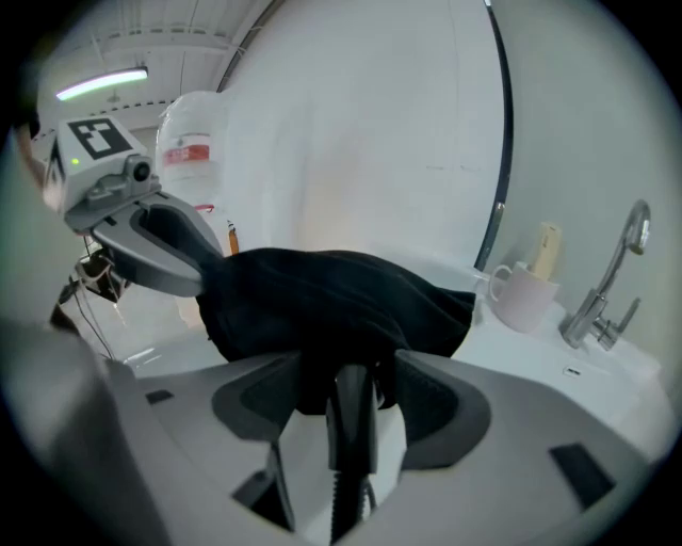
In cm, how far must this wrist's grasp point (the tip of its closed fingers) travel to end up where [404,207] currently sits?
35.0

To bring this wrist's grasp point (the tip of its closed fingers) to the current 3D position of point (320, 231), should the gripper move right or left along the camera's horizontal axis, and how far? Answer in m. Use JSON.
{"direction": "left", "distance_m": 0.074}

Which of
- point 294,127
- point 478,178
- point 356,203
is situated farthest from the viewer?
point 294,127

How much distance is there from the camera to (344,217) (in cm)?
47.5

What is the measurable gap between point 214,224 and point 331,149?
54.4 cm

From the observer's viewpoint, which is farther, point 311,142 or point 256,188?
point 256,188

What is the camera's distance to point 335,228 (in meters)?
0.514

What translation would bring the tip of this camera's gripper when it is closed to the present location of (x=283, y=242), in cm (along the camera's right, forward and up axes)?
(-28.4, 65.7, 19.2)

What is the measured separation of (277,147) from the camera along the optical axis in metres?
0.612

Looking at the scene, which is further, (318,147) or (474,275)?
(318,147)

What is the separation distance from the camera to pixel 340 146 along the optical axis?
410 mm

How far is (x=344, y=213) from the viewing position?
1.549ft

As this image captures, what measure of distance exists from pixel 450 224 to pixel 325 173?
399 millimetres

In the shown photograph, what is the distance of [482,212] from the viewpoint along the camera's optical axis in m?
0.243

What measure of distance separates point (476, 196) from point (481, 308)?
8.28 inches

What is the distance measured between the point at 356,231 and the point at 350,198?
0.099 metres

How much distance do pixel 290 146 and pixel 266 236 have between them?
504mm

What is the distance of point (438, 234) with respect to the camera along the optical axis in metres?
0.314

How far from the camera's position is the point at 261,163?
68.2 cm

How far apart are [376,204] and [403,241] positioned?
119mm

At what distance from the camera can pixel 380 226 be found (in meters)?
0.405

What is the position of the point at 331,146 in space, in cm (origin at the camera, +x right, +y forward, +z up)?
(-3.4, 42.7, 38.6)

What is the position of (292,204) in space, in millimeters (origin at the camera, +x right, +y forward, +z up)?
(-213, 635, 281)

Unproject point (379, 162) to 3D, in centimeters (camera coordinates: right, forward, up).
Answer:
(9.2, 35.3, 27.0)

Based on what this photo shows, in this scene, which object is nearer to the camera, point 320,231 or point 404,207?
point 404,207

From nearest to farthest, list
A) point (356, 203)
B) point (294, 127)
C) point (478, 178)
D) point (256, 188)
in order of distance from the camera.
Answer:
point (478, 178), point (356, 203), point (294, 127), point (256, 188)
